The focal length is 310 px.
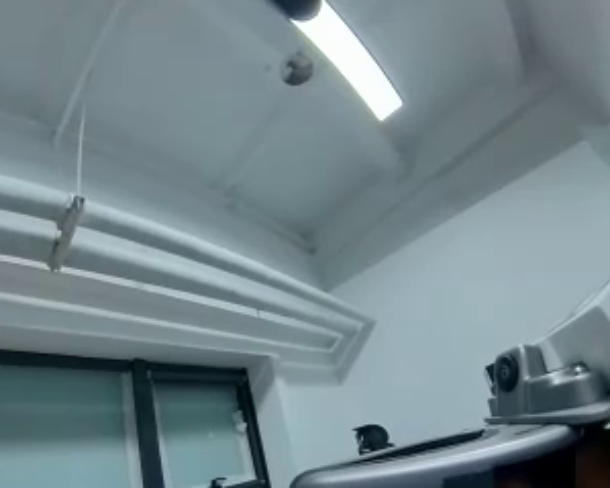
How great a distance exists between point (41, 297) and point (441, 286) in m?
2.722

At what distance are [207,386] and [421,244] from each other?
211.8 centimetres

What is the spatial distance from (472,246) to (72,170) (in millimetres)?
2871

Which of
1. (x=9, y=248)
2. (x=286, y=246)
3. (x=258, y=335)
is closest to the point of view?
(x=9, y=248)

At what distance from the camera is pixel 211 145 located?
7.892ft

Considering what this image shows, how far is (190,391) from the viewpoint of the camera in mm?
1768

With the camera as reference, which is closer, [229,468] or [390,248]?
[229,468]

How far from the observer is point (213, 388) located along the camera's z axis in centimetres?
192.5

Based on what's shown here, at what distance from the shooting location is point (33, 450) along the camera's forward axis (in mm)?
827

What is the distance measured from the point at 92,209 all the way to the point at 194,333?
99.1cm

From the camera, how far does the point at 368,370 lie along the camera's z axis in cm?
261.8

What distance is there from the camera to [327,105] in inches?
99.05

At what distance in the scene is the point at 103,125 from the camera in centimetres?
191.7

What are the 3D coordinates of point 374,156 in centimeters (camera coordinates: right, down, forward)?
(61.0, -77.0, 292.5)

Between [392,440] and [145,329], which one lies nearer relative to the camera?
[145,329]

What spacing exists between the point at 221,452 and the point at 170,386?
0.575 metres

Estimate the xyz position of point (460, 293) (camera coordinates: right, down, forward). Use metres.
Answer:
(1.212, 0.313, 2.443)

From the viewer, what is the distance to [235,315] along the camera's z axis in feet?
6.386

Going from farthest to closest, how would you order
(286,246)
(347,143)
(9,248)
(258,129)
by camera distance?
(286,246) → (347,143) → (258,129) → (9,248)

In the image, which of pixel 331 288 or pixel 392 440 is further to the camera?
pixel 331 288

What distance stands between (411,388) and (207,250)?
196.6 centimetres

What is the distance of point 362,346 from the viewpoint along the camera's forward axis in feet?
9.017

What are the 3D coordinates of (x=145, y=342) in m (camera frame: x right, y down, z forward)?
(-0.815, 0.477, 1.399)
